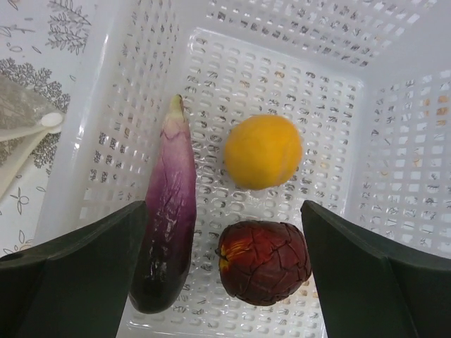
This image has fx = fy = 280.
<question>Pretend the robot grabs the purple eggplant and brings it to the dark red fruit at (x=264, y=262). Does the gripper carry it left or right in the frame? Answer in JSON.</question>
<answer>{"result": "right"}</answer>
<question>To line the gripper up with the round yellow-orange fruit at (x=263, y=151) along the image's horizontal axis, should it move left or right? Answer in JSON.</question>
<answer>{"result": "right"}</answer>
